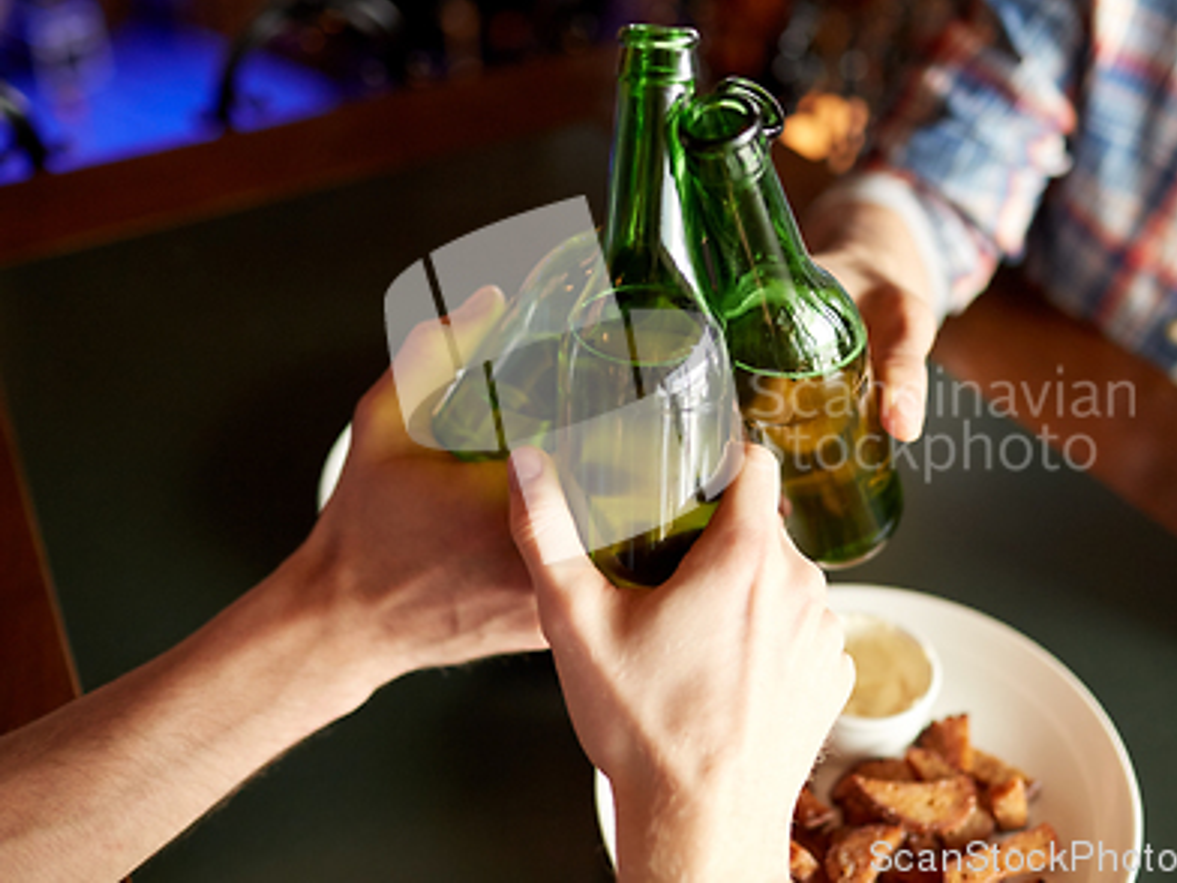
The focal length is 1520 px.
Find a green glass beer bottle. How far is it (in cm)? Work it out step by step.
Location: (647, 349)
Endpoints: (641, 584), (653, 31)
Apparent size = √((653 − 641)² + (584 − 31)²) = 553 px
Real size ≈ 21.3 cm
Depth = focal length × real size ÷ apparent size = 1520 × 21.3 ÷ 553 = 58.5 cm
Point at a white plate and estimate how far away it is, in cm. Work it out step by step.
Location: (1004, 725)
Endpoints: (596, 773), (1136, 785)
Apparent size = √((1136 − 596)² + (785 − 773)²) = 540 px
Real size ≈ 24.9 cm
Depth = focal length × real size ÷ apparent size = 1520 × 24.9 ÷ 540 = 70.1 cm
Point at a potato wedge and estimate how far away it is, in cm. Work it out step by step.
Location: (914, 803)
Endpoints: (848, 797), (974, 806)
Apparent size = √((974 − 848)² + (806 − 797)²) = 126 px
Real size ≈ 5.4 cm
Depth = focal length × real size ÷ apparent size = 1520 × 5.4 ÷ 126 = 65.1 cm
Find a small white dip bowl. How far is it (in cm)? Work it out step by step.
Location: (884, 689)
Endpoints: (875, 755), (893, 623)
Apparent size = √((893 − 875)² + (755 − 623)²) = 133 px
Real size ≈ 6.0 cm
Depth = focal length × real size ÷ apparent size = 1520 × 6.0 ÷ 133 = 68.6 cm
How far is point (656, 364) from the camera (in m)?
0.565
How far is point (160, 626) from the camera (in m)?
0.762
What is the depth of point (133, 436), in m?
0.888
